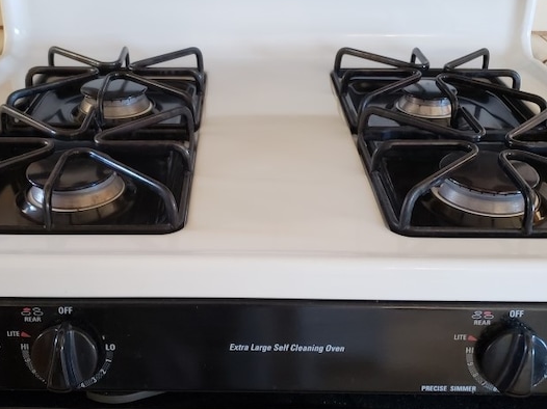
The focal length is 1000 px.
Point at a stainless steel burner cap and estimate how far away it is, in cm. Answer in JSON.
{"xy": [486, 187], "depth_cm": 93.0}
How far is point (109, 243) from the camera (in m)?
0.877
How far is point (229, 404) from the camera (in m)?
0.927
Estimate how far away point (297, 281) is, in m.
0.854
